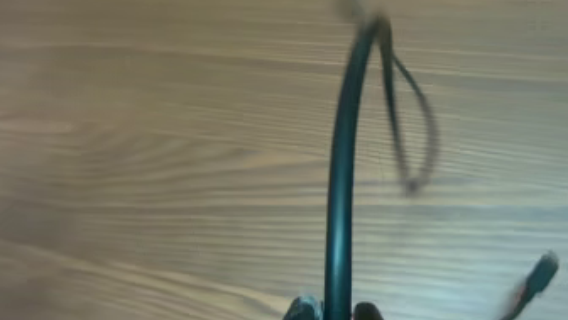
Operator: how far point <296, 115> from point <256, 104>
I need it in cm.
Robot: approx 4.3 centimetres
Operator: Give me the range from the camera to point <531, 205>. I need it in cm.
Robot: That's 41.6 centimetres.
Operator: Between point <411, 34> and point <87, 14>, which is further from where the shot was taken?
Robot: Point <87, 14> is further away.
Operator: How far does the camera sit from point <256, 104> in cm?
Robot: Depth: 51.8 centimetres.
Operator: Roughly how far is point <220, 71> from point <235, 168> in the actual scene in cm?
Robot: I'd say 10.4 centimetres.
